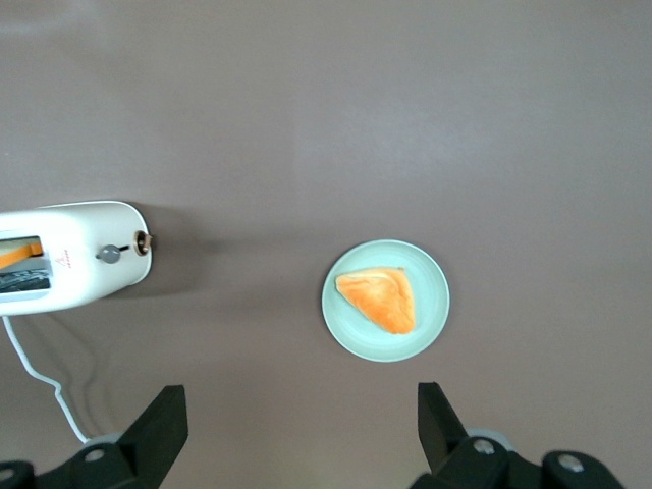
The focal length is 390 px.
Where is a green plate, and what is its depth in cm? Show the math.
Position in the image: (357, 333)
Edges: (322, 300), (449, 300)
Size in the image = 449 − 322 = 127 px
Physical size ≈ 20.2 cm
Depth = focal length × physical size / size in the image = 390 × 20.2 / 127 = 62.0 cm
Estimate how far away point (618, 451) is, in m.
0.675
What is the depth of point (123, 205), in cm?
60.1
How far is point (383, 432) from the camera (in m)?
0.681
